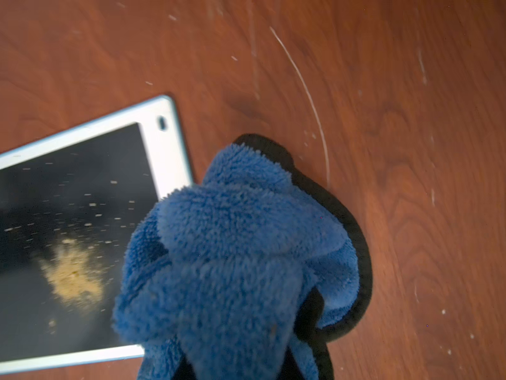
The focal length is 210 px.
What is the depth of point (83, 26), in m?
0.16
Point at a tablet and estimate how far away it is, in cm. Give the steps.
Pixel: (47, 207)
Endpoints: (55, 134), (84, 363)
Size in pixels = sqrt((84 - 55)^2 + (363 - 134)^2) = 231 px
Actual size ≈ 18.8 cm
Depth = focal length * actual size / size in pixels = 210 * 18.8 / 231 = 17.1 cm
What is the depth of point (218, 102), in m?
0.15
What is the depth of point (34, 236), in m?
0.18
